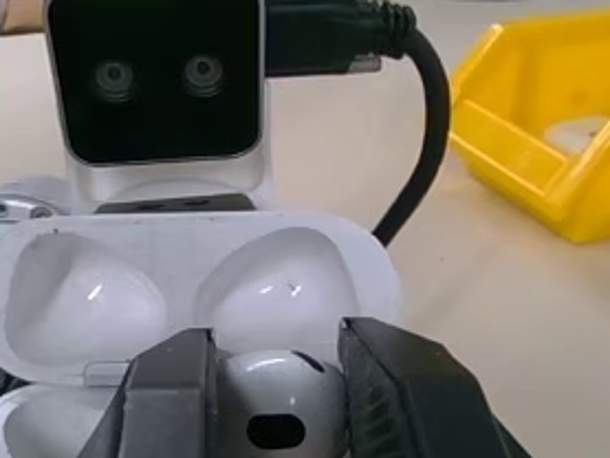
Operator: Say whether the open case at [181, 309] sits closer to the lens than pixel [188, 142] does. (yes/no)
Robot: Yes
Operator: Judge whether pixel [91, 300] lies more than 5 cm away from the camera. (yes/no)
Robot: Yes
